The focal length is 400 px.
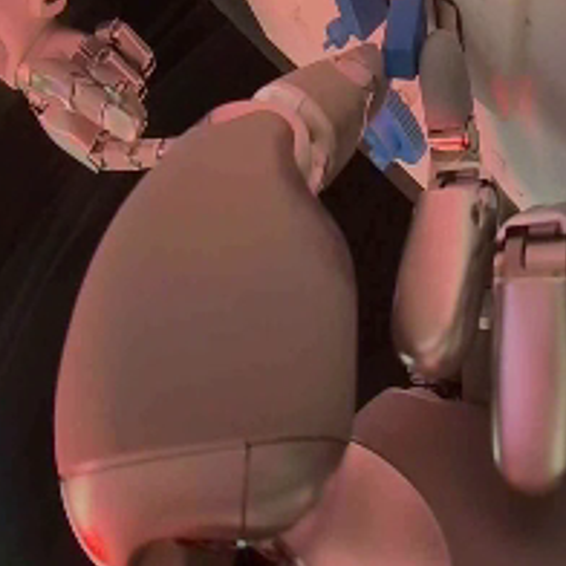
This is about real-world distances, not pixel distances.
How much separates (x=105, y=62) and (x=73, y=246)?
0.826 metres

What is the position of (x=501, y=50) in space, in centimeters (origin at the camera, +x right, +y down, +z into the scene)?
(6.2, -5.3, 9.3)

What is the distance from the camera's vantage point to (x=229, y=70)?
0.896 m

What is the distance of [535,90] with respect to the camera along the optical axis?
102 millimetres

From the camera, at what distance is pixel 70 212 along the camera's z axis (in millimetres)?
991

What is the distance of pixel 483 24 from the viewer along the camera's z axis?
92 mm

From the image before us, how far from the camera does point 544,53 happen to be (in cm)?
8.8

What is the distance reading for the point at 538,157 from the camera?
12.6 centimetres

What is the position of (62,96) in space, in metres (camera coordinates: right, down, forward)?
(-0.173, -0.100, 0.270)

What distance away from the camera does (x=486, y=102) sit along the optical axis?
0.391ft

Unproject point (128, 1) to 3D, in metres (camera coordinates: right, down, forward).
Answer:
(-0.390, -0.490, 0.810)

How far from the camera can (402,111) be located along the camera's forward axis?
0.201 metres

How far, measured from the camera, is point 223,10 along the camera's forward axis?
53.9 centimetres

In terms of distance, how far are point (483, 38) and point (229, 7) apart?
1.585 feet

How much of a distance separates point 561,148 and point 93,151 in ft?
1.142

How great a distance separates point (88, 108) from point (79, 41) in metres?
0.066
